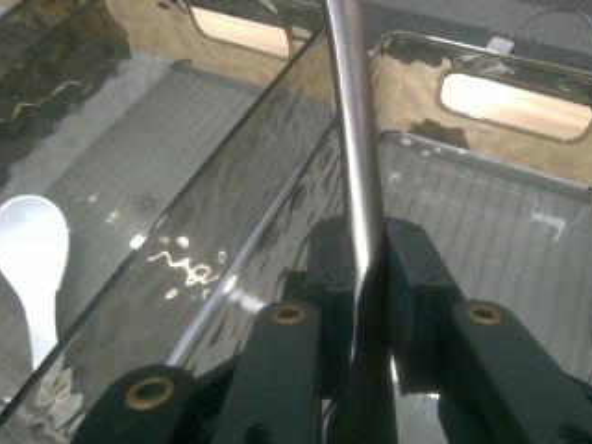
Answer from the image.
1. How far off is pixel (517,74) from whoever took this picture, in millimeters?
201 millimeters.
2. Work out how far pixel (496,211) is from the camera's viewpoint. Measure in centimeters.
24 centimeters.
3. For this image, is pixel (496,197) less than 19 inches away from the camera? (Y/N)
Y.
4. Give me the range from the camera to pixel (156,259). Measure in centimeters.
18 centimeters.
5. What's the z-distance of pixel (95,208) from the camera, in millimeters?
275 millimeters.
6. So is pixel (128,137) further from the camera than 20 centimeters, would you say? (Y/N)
Y.
